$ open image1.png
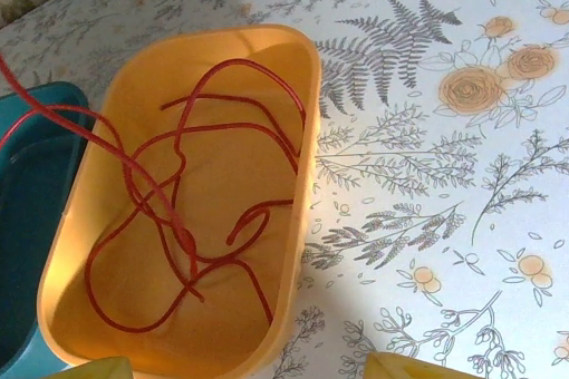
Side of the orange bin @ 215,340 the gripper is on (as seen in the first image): right
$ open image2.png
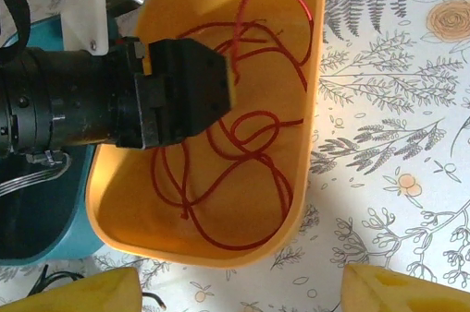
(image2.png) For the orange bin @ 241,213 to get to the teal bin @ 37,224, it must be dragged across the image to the left.
